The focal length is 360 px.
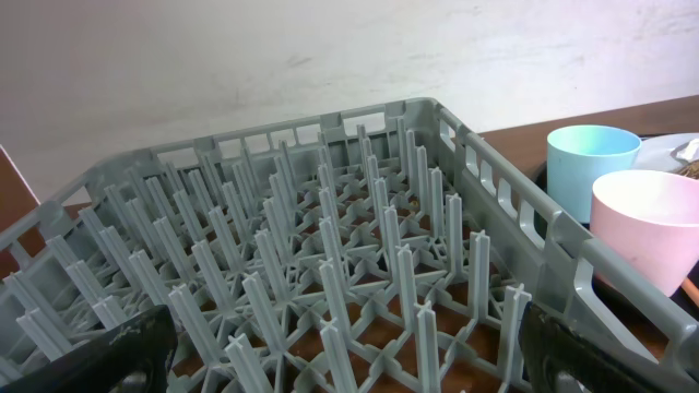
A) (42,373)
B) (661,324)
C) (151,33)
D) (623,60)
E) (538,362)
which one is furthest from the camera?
(623,60)

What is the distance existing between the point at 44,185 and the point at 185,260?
47.4 cm

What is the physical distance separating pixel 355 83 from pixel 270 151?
0.18 metres

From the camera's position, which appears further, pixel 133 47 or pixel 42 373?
pixel 133 47

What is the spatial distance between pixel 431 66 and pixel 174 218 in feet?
1.46

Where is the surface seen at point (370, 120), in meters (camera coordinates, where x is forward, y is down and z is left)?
(0.534, -0.116, -0.031)

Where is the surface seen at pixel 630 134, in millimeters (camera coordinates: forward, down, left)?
(339, -61, -271)

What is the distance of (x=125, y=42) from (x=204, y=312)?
45.0cm

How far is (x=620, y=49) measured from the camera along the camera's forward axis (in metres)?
0.57

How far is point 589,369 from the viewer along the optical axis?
69mm

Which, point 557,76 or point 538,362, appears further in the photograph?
point 557,76

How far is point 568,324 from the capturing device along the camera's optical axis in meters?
0.08

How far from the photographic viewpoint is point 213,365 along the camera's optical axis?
27.1 cm

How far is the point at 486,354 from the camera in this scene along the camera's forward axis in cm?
25.3

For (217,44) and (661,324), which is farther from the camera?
(217,44)

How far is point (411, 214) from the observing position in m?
0.40

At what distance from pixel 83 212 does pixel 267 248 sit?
27.0 cm

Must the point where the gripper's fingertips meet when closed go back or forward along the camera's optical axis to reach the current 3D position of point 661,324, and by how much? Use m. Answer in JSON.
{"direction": "forward", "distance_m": 0.068}

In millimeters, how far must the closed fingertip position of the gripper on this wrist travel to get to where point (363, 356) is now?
188

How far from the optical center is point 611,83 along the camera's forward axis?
0.60m

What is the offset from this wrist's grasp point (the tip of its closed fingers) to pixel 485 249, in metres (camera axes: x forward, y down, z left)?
(0.146, 0.002, -0.093)

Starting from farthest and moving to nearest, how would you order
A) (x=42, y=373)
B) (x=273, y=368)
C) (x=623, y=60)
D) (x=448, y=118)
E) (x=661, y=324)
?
(x=623, y=60)
(x=448, y=118)
(x=273, y=368)
(x=661, y=324)
(x=42, y=373)

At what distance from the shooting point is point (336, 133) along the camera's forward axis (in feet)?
1.74

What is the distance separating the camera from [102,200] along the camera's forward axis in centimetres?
47.5

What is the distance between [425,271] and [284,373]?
153 millimetres

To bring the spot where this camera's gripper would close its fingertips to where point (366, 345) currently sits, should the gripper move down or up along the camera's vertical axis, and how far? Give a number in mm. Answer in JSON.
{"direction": "down", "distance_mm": 78}

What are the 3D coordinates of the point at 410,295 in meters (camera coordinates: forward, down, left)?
(0.256, 0.071, -0.043)
